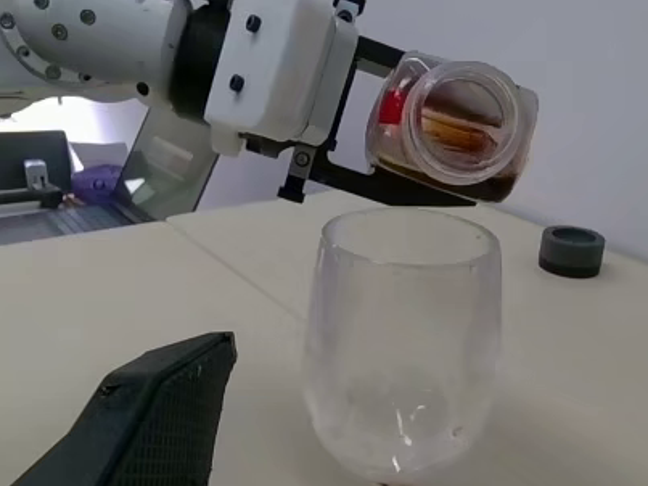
1. Which object lies further away from the lens, the spot at 377,451 or the spot at 553,443? Answer in JSON.
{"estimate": "spot at 553,443"}
2. What distance separates the spot at 240,76 from the spot at 312,98? (Unit: mm) Answer in JSON.
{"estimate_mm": 25}
3. From the camera's point of view, is the spot at 240,76 or the spot at 81,184 farther away? Answer in JSON.
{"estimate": "spot at 81,184"}
4. i need the depth for the spot at 94,15
(Unit: mm) Answer in JSON.
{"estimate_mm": 261}
